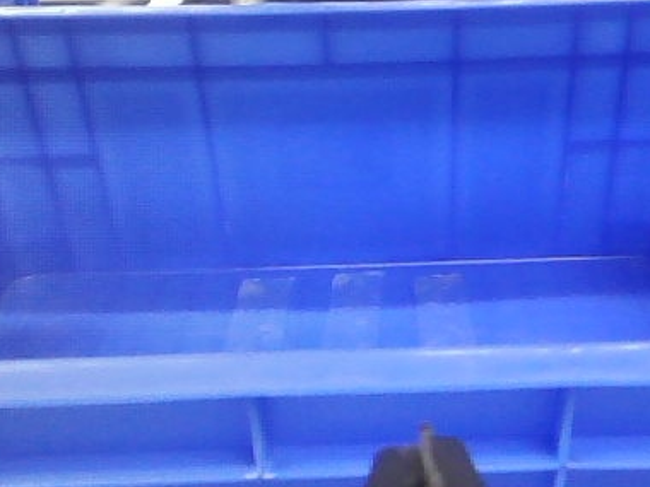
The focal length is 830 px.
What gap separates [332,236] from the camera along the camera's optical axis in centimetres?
48.4

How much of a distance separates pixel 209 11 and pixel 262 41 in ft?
0.096

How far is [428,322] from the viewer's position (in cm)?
44.1

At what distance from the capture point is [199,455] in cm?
18.3

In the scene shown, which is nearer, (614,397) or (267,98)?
(614,397)

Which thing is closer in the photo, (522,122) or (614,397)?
(614,397)

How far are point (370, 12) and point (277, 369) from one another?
29.3cm

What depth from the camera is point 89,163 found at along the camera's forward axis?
1.561 feet

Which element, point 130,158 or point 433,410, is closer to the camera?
point 433,410

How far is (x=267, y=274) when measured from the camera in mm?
493

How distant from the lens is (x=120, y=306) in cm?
47.8

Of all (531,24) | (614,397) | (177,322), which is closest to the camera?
(614,397)

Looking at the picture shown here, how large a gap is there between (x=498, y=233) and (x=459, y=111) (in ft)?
0.251

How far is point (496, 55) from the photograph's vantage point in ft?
1.408

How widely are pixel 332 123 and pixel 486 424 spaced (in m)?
0.298

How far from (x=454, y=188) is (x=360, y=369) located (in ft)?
1.011

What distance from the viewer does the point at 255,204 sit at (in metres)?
0.479

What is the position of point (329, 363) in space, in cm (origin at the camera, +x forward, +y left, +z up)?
(17.1, -0.1, -2.4)

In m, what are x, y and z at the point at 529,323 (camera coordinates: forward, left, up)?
(0.432, -0.107, -0.042)

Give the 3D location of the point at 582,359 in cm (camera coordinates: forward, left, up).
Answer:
(16.6, -5.2, -2.4)

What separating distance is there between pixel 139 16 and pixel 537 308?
253 millimetres

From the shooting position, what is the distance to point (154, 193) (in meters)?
0.481

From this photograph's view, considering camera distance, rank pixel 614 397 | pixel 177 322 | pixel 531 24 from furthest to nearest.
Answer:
pixel 177 322, pixel 531 24, pixel 614 397
